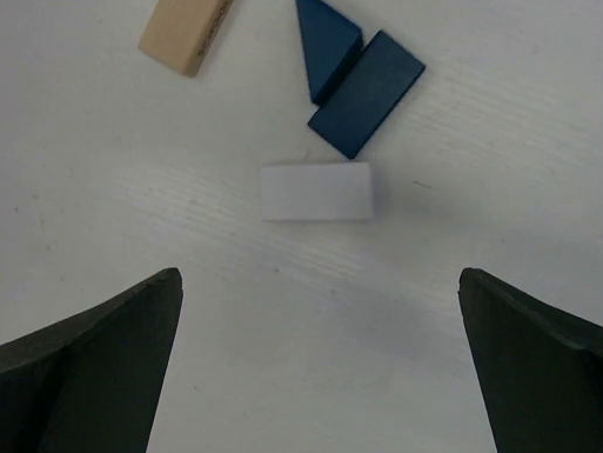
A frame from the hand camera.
Depth reading at the spot at pixel column 12, row 306? (in centimetres)
Answer:
30.6
closer one? the spot at pixel column 446, row 88 / the spot at pixel column 15, row 252
Answer:
spot at pixel column 446, row 88
Along the viewing direction, how far away is the white block at column 316, row 190? (in centimetres)
Answer:
25.6
Range to the spot at pixel column 209, row 426? (in centimetres)
Answer:
29.3
Tell me the distance from the viewpoint to the spot at pixel column 75, row 351. (in centimetres)
Answer:
8.8
Relative to the camera, is the spot at pixel column 312, row 319 farther off than the spot at pixel column 538, row 2?
Answer:
Yes
What's the straight distance from the white block at column 316, row 190 over to the spot at pixel column 209, row 426? (in centimetres)
Answer:
16.2
